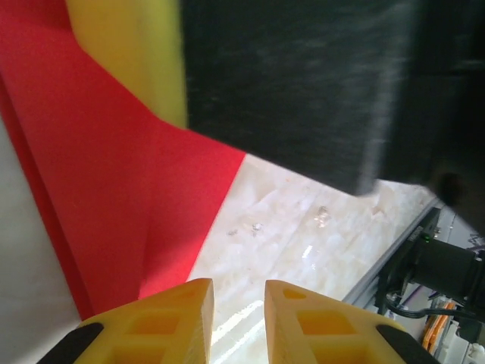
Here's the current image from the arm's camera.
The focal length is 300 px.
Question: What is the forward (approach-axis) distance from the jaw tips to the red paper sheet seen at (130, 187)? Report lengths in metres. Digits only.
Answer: 0.013

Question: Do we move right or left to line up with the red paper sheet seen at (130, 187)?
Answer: left

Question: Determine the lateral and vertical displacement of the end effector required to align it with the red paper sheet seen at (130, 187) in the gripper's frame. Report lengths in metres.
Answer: left by 0.034 and up by 0.030

